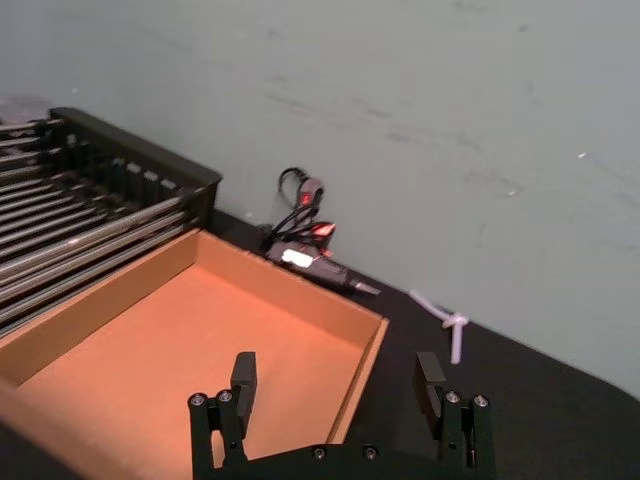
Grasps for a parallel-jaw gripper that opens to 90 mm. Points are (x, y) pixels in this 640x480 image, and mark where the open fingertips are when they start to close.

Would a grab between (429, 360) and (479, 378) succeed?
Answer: No

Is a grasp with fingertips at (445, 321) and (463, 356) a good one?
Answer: No

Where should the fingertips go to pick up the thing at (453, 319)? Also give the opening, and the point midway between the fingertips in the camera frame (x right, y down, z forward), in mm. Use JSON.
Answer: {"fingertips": [[422, 321], [480, 347]], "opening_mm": 62, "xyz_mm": [131, 90, 400]}

